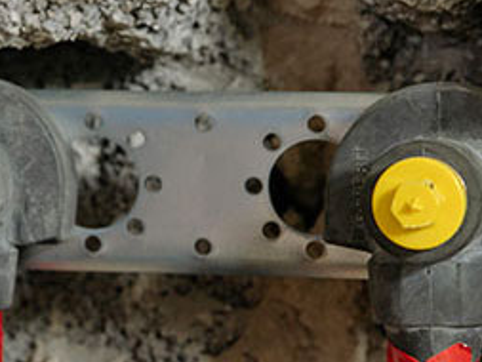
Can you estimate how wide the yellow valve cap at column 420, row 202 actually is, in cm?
2.8 centimeters
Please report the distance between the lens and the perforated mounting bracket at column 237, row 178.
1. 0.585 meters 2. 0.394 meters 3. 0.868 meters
1. 0.585 meters
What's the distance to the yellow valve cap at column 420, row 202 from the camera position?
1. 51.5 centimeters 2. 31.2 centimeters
1. 51.5 centimeters
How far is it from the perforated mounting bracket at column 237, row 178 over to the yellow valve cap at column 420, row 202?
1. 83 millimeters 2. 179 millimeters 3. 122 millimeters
1. 83 millimeters
